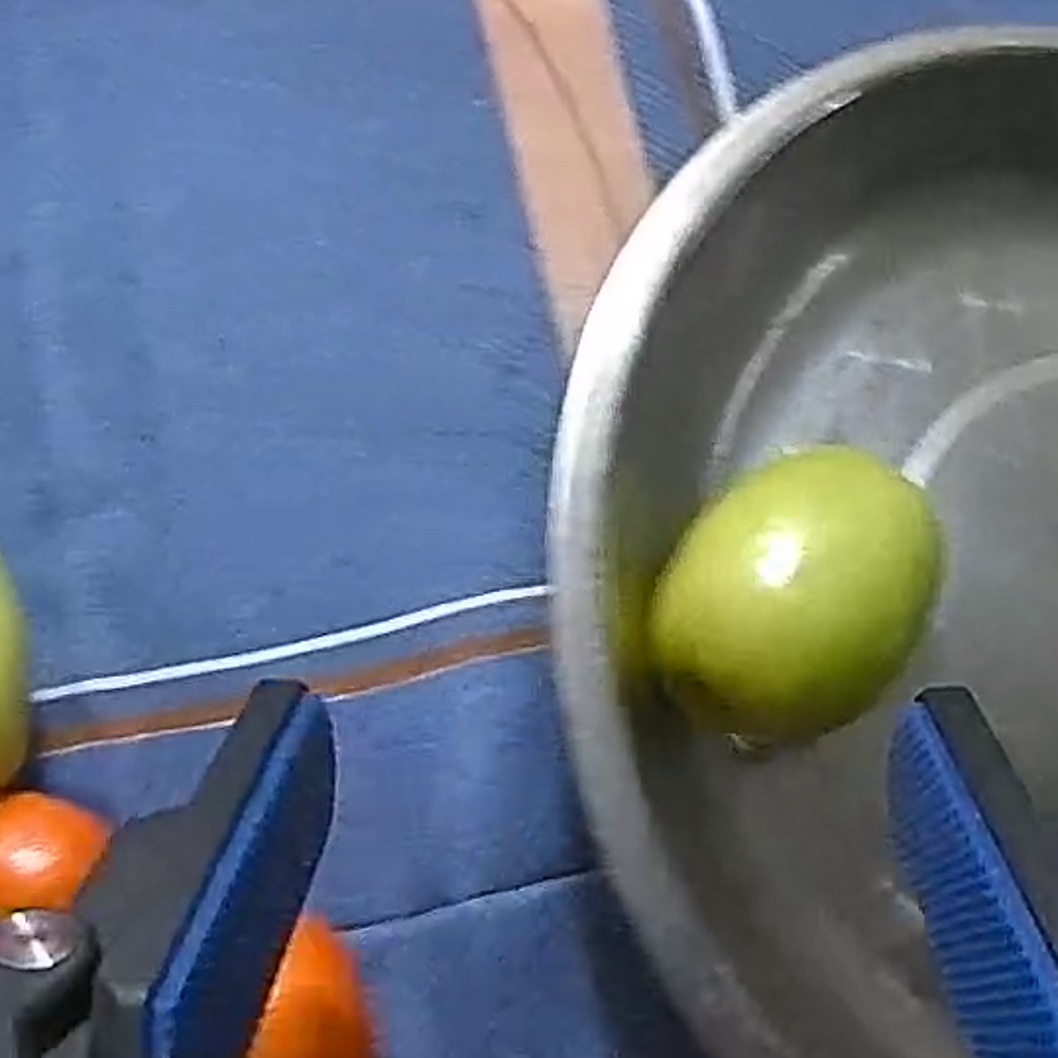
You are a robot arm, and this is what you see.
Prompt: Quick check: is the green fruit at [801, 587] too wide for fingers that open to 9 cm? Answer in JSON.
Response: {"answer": false}

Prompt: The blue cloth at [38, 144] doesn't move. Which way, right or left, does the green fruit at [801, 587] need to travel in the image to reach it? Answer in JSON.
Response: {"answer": "left"}

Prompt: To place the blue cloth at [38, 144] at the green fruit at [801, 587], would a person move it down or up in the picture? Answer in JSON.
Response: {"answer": "down"}

